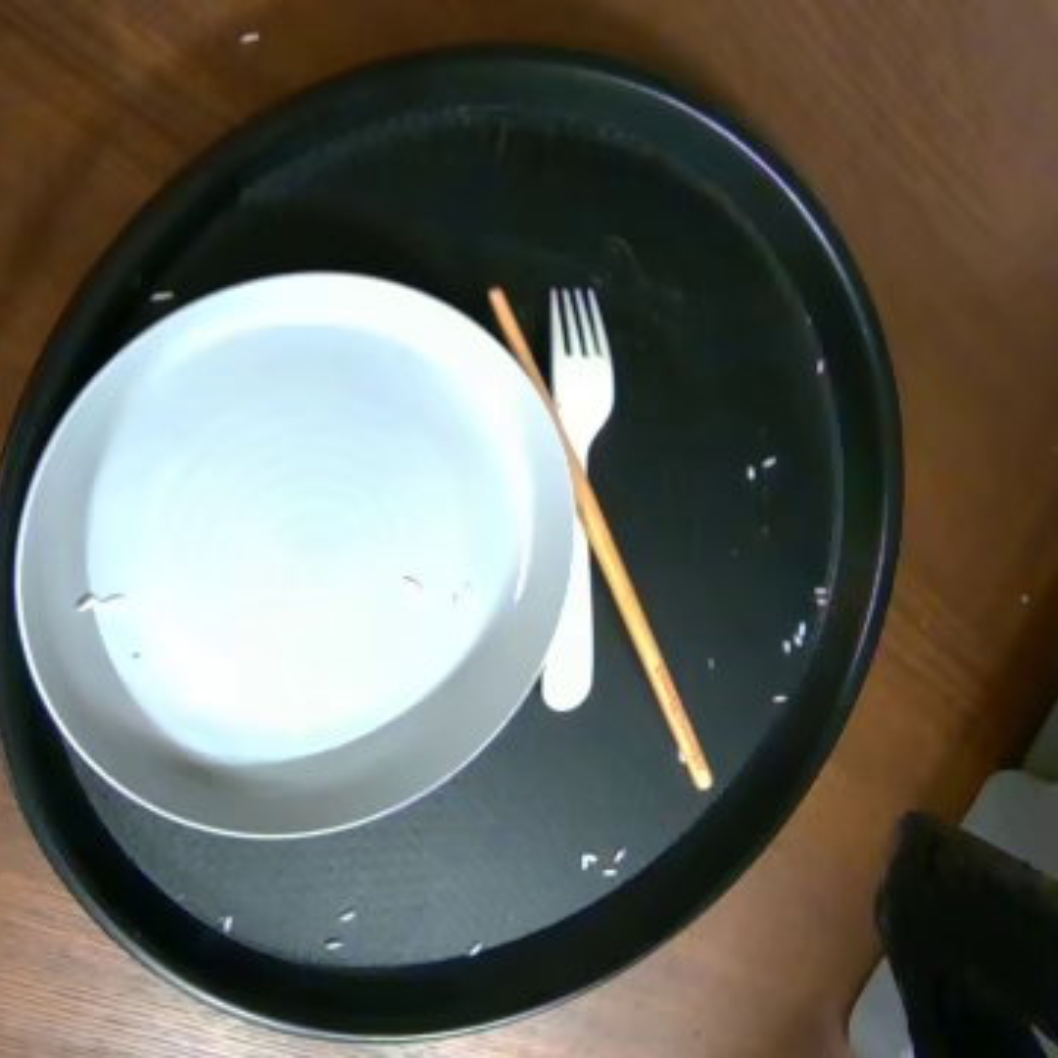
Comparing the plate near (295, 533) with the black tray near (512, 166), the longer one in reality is the black tray.
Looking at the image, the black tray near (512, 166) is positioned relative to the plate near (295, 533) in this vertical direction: up.
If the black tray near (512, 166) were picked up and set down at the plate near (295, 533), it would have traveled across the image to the left.
